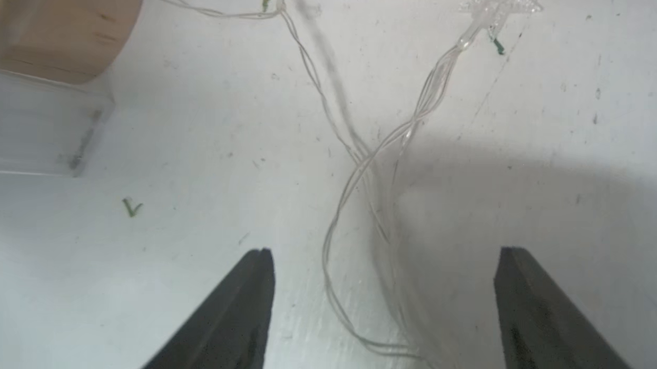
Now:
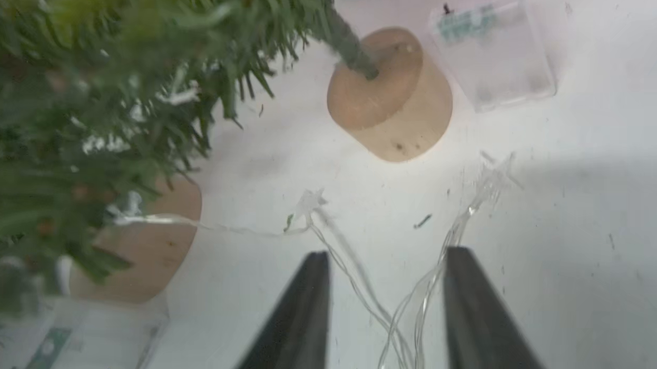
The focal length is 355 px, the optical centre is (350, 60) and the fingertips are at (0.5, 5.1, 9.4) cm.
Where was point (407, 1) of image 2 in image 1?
out of view
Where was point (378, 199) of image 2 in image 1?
out of view
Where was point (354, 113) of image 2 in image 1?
out of view
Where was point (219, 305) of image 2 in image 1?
[173, 92]
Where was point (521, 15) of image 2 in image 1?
out of view
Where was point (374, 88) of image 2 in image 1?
out of view
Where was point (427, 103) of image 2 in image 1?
out of view
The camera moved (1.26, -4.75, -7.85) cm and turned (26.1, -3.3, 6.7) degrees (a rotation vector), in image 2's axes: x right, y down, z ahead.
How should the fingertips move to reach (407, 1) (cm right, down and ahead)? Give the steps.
In image 1: out of view, so can't triangulate
Depth by eye ≈ 32.8 cm
Right of the camera ≈ 5.2 cm
Down from the camera ≈ -5.1 cm
Offset = (right, down, depth) - fingertips = (5.2, -5.1, 32.8) - (0.5, 5.1, 9.4) = (4.7, -10.2, 23.4) cm
If I closed now, would that point be between the fingertips? no
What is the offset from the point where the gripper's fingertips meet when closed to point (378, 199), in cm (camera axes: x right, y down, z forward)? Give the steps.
In image 1: out of view, so can't triangulate
Depth by eye ≈ 23.0 cm
Right of the camera ≈ 1.8 cm
Down from the camera ≈ 8.4 cm
Offset = (right, down, depth) - fingertips = (1.8, 8.4, 23.0) - (0.5, 5.1, 9.4) = (1.3, 3.3, 13.6) cm
If I closed now, would that point be between the fingertips? no
